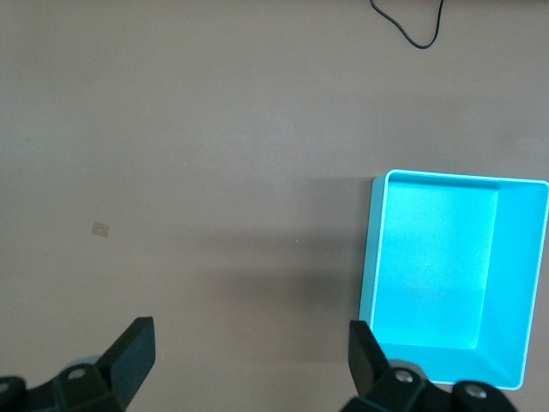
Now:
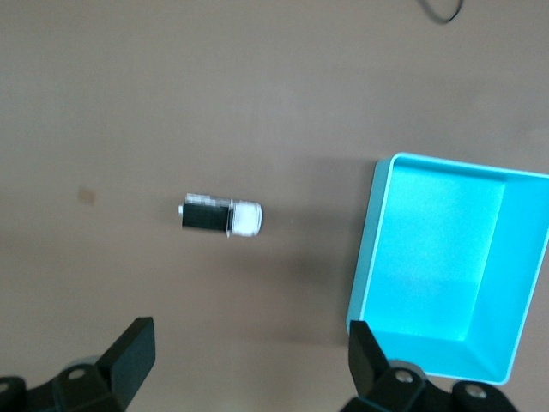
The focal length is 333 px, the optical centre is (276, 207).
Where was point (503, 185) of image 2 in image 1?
[497, 193]
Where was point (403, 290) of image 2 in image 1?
[410, 301]
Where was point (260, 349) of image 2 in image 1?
[274, 370]
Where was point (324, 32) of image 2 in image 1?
[314, 63]
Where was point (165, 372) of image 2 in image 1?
[181, 400]
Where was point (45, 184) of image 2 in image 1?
[61, 221]
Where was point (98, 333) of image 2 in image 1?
hidden
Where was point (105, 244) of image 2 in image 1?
[119, 274]
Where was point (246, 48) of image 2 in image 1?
[243, 83]
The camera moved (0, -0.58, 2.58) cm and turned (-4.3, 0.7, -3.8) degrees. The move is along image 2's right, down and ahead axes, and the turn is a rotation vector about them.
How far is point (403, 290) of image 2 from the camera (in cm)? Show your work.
In image 1: (410, 301)
Lens distortion: small
Corrected for the turn = (410, 301) rotated by (4.3, -0.7, 3.8) degrees = (397, 282)
Parallax in y = 282 - 290 = -8 px, too small to triangulate
Depth by eye ≈ 57.9 cm
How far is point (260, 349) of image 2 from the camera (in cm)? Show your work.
In image 1: (274, 370)
Lens distortion: small
Corrected for the turn = (274, 370) rotated by (4.3, -0.7, 3.8) degrees = (260, 340)
Parallax in y = 340 - 349 = -9 px, too small to triangulate
Depth by eye ≈ 60.1 cm
